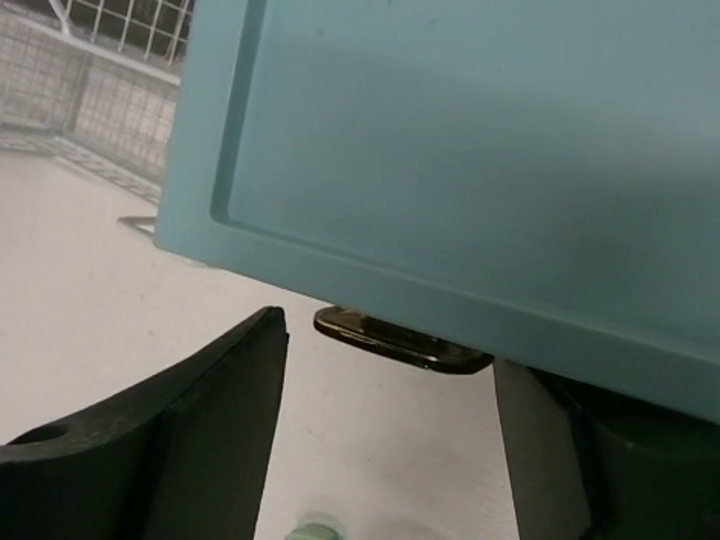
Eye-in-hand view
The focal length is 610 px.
Range to the surface at (714, 340)?
=> It's about 74 millimeters away.
I wonder if the surface at (528, 253) is further away from the camera than the dark drawer handle near (399, 340).
=> no
How far off is the surface at (509, 325) from whoever took this picture?
=> It's about 86 millimeters away.
Estimate depth: the surface at (263, 364).
=> 128 millimeters from the camera.
What's the straight distance from the surface at (49, 398) over to the dark drawer handle near (399, 340)?
=> Roughly 328 millimeters.
Estimate depth: the surface at (35, 444).
=> The depth is 71 millimeters.
The surface at (95, 497) closer than 100 millimeters to the lens?
=> yes
